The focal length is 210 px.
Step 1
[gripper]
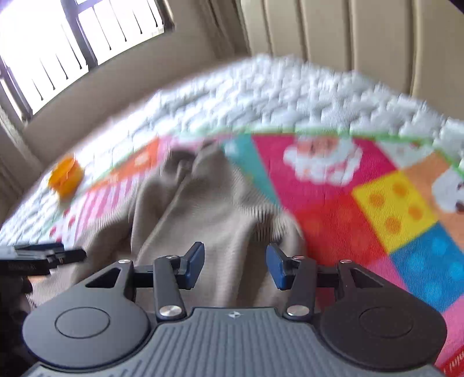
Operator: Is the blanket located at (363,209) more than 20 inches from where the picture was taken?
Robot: nope
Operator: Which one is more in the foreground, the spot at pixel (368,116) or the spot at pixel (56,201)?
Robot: the spot at pixel (368,116)
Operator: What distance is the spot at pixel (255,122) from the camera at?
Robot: 17 inches
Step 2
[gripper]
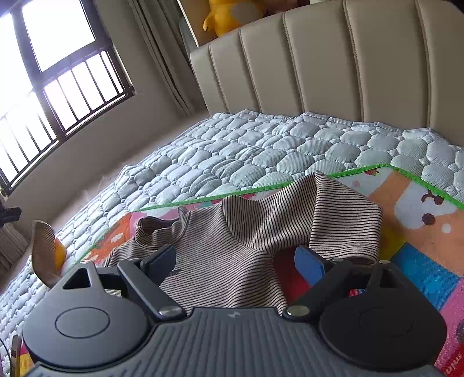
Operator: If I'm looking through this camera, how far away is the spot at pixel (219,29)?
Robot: 30 inches
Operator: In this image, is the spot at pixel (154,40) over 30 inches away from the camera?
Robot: yep
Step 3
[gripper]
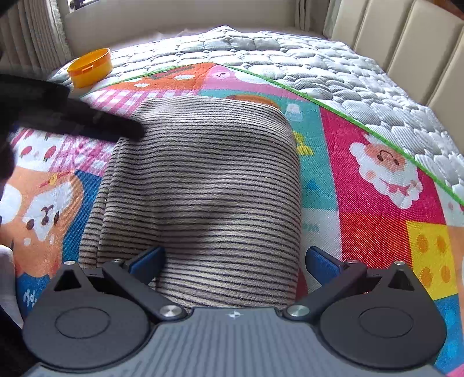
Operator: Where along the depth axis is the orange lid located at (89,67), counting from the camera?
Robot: 13 inches
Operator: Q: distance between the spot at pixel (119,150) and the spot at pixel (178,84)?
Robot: 9 inches
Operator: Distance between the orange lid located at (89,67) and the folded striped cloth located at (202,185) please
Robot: 18 inches
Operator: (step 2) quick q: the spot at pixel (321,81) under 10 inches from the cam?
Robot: nope
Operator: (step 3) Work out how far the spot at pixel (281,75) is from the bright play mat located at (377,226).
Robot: 13 inches
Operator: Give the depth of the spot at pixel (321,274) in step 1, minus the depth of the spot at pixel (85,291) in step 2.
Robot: 1 inch
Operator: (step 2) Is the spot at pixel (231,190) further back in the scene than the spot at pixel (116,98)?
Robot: nope
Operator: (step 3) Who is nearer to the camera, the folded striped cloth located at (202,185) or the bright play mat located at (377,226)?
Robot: the folded striped cloth
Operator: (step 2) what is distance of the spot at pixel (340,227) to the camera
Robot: 10 inches
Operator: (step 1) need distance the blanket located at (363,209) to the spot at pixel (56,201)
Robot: 28 inches
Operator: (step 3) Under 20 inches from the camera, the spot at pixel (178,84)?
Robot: yep
